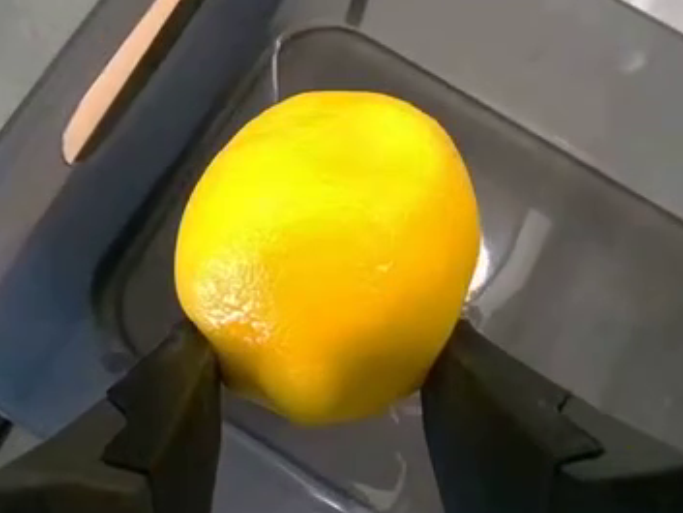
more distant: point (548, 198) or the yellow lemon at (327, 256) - point (548, 198)
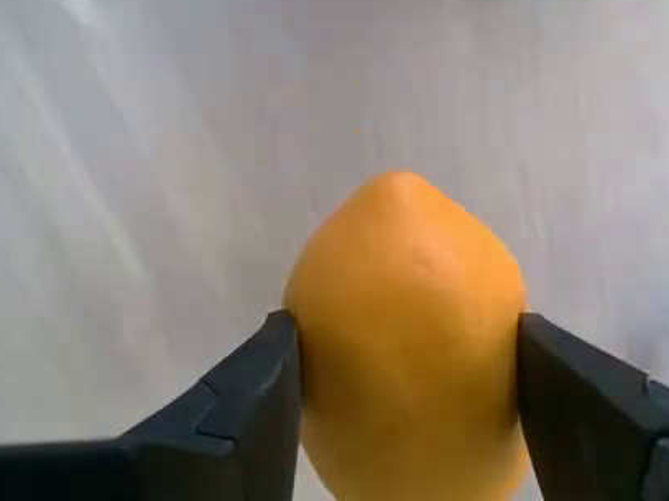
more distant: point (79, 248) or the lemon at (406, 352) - point (79, 248)
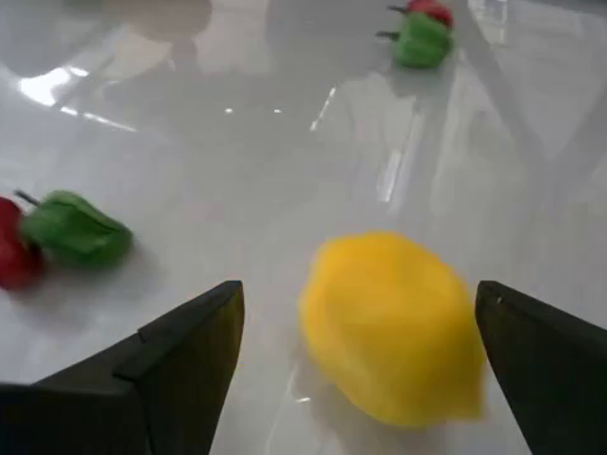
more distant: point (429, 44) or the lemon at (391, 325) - point (429, 44)
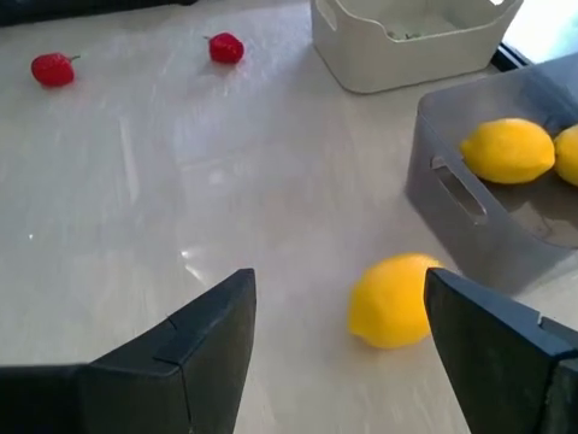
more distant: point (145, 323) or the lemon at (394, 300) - point (145, 323)
